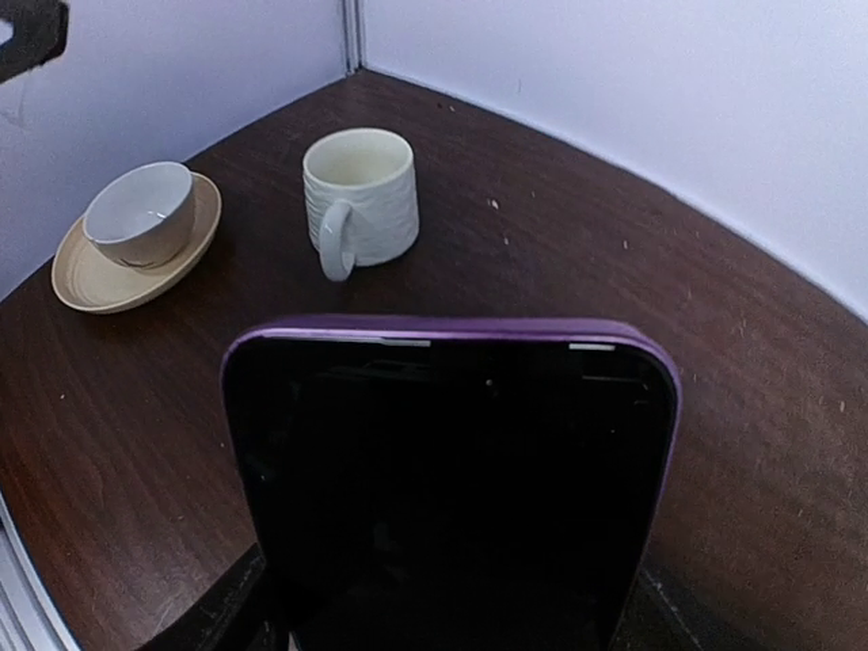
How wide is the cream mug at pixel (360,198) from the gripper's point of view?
9.5 cm
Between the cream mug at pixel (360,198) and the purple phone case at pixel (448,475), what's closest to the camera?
the purple phone case
